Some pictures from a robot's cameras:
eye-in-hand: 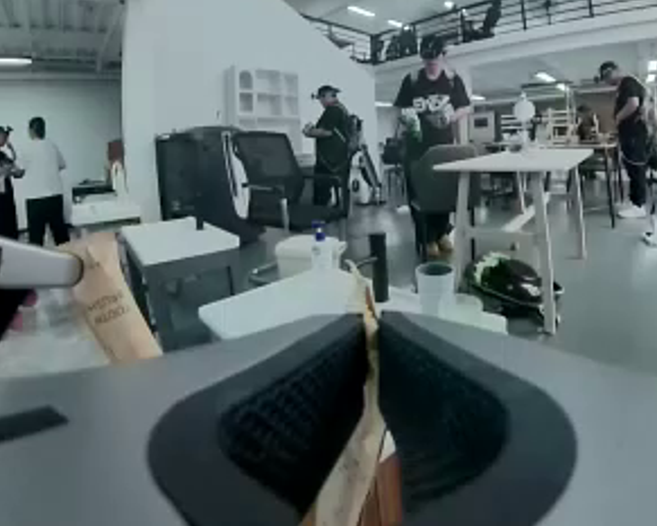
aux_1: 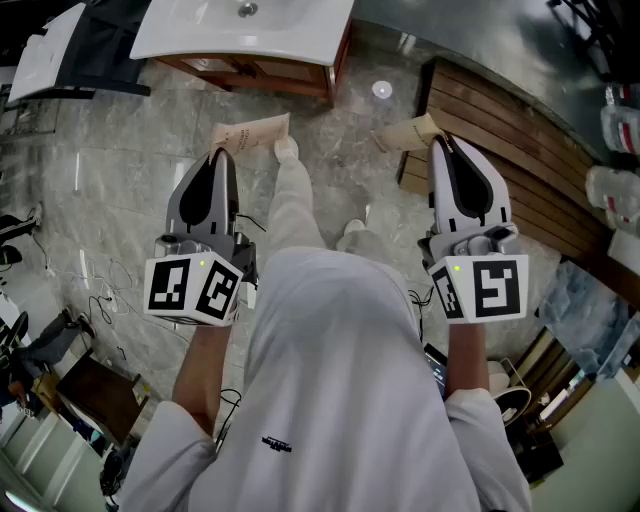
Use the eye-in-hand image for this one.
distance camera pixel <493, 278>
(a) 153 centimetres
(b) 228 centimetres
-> a
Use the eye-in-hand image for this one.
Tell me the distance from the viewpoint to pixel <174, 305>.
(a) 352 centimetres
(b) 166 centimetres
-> b
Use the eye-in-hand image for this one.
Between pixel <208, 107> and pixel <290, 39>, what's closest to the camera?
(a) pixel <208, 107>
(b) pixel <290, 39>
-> a
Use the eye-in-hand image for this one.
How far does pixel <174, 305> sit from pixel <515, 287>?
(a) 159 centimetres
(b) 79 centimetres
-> a
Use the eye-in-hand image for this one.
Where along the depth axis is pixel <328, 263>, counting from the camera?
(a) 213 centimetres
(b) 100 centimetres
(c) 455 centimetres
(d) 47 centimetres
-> b
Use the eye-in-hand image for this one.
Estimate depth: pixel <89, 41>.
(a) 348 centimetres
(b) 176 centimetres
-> a
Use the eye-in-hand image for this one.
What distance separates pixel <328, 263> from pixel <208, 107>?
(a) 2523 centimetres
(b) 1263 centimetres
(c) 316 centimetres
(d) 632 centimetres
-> c
